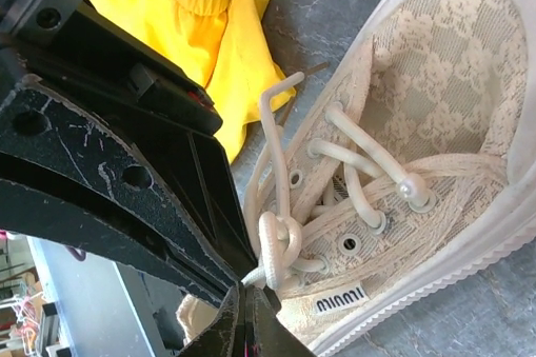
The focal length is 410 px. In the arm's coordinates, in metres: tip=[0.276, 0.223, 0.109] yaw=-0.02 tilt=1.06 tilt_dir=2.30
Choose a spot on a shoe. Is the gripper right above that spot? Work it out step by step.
Shoe: at (375, 191)
Going straight down, the gripper lands at: (311, 280)
Error right in the image ≈ 0.025 m
Error up in the image ≈ 0.038 m
Image right, in the arm's axes = (cos(yaw), sin(yaw)) = (cos(-0.02), sin(-0.02)) = (1.000, -0.020)
Image up, in the arm's axes = (-sin(yaw), cos(yaw)) = (0.020, 1.000)
Move = error right × image right + error up × image up = 0.025 × (1.000, -0.020) + 0.038 × (0.020, 1.000) = (0.026, 0.037) m
New position = tip + move = (0.276, 0.223) + (0.026, 0.037) = (0.302, 0.260) m
Length of the move = √(0.026² + 0.037²) = 0.045 m
Lined up (within 0.02 m)? 0.045 ≥ 0.02, so no
